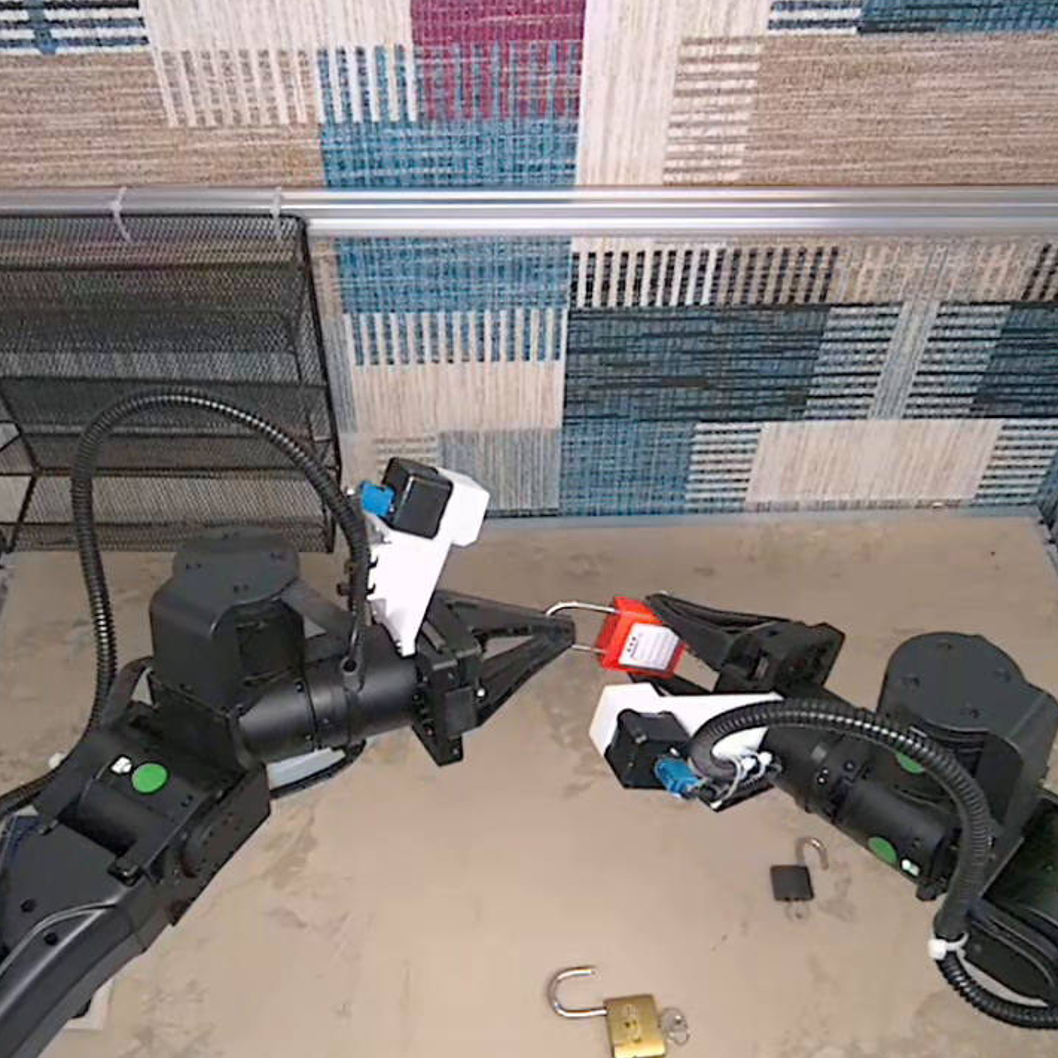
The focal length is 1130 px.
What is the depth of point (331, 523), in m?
0.545
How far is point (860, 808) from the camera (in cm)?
54.1
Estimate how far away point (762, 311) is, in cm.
109.6
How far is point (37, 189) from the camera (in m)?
0.960
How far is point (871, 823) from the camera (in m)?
0.539
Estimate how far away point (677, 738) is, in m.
0.603
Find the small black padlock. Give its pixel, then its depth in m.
(780, 886), 0.955 m
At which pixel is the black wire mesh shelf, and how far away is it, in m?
(21, 323), 1.062 m
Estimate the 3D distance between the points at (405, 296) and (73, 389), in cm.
35.3
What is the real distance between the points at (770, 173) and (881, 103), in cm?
10.1
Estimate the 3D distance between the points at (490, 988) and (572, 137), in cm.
70.5
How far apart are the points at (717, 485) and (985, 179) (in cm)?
39.9
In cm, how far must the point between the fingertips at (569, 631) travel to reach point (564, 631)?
0.7
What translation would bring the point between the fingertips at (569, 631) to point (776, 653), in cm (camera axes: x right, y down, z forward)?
9.6, 1.1, -8.1
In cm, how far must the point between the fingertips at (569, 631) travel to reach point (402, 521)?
13.5
